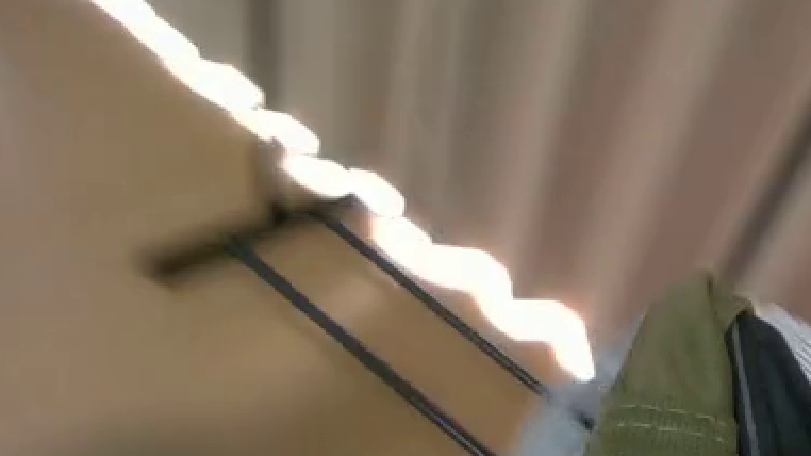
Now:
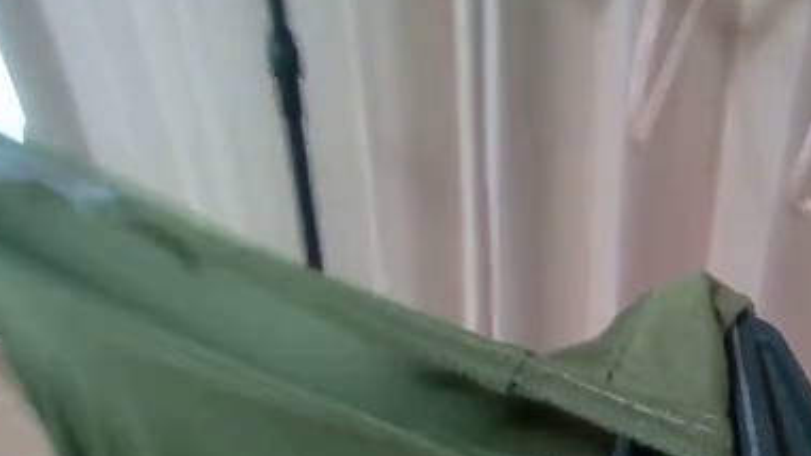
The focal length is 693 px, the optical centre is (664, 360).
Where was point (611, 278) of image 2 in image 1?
out of view
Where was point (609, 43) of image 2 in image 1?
out of view
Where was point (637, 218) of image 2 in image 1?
out of view
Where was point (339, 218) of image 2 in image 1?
out of view
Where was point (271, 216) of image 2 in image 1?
out of view
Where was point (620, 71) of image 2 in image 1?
out of view
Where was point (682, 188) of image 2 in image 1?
out of view
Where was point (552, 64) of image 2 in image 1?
out of view
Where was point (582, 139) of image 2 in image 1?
out of view
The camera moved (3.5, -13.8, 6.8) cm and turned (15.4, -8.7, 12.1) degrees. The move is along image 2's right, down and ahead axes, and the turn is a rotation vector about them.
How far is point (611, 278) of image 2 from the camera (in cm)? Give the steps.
In image 1: out of view, so can't triangulate
Depth ≈ 83.2 cm
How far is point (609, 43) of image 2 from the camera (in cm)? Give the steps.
In image 1: out of view, so can't triangulate
Depth ≈ 68.2 cm
